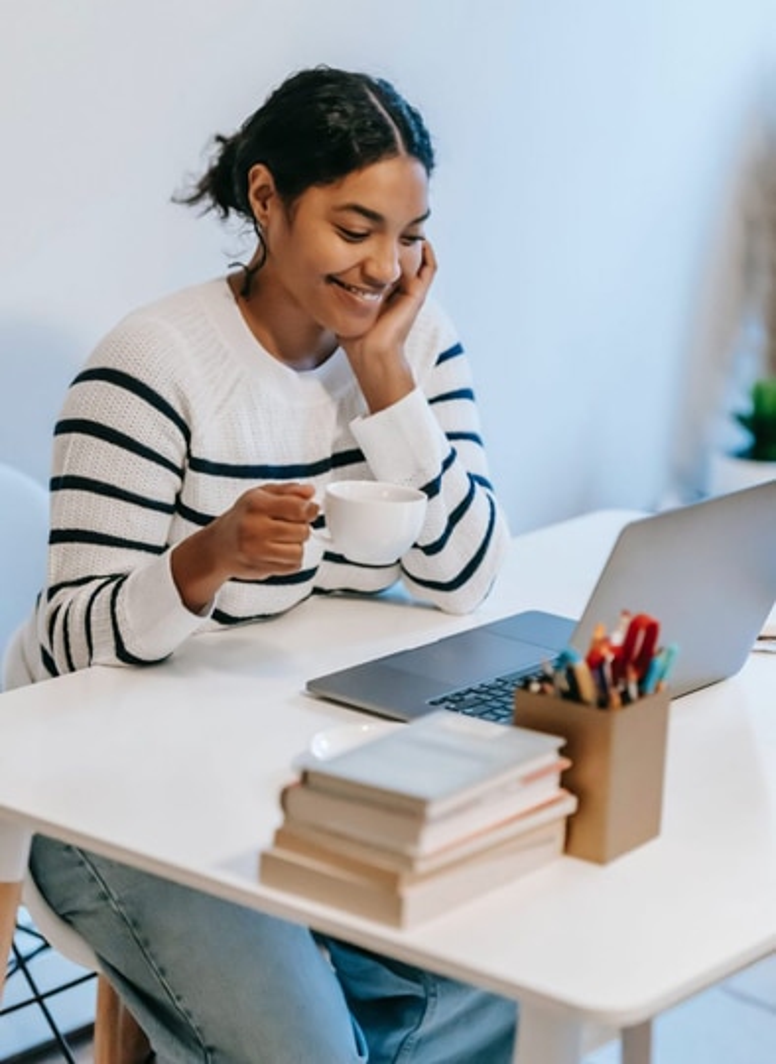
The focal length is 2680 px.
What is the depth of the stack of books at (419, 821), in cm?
172.9
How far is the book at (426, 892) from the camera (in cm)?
172.8
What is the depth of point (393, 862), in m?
1.729
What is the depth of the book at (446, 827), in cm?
172.3
